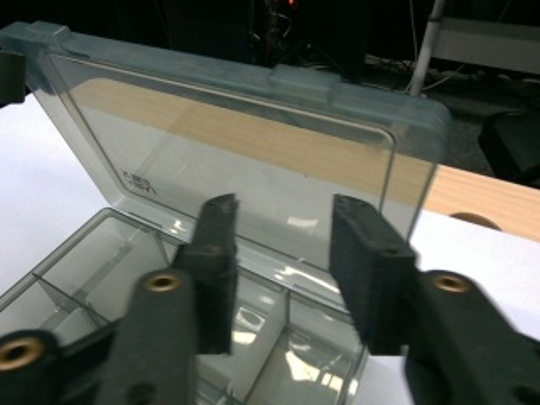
What distance is the point at (324, 36) from the camera at?
1.743m.
So how far away from us is the point at (466, 43) in this picture?
1.375m.
In terms of distance from the camera, does the point at (456, 178) exceed the point at (464, 107)?
No.
Which of the point at (39, 201) and the point at (496, 124) is the camera farther from?
The point at (496, 124).
Depth of the point at (534, 181) from the viewer?
0.610m.
Could you tell me how far apart the point at (456, 178) and the point at (466, 43) really are?
1.274m.
Find the real distance, not the image one, between the point at (496, 124) and the point at (534, 181).
0.230m.
